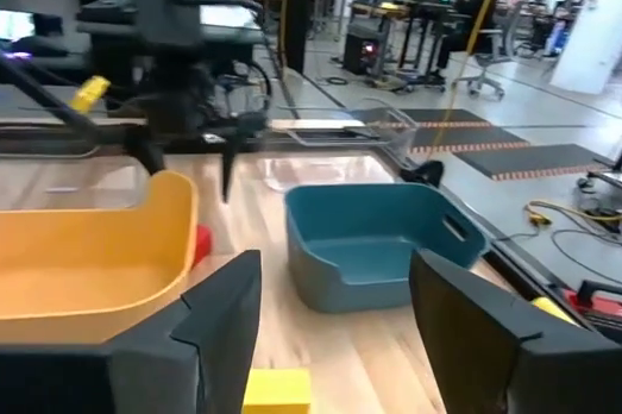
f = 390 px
Prompt: How far forward is the yellow block at 280,394, measured from the fingertips along where the gripper points?
A) 1 centimeter B) 6 centimeters C) 3 centimeters D) 12 centimeters
Response: D)

Prompt: left or right for the yellow block at 280,394
A) right B) left
Response: B)

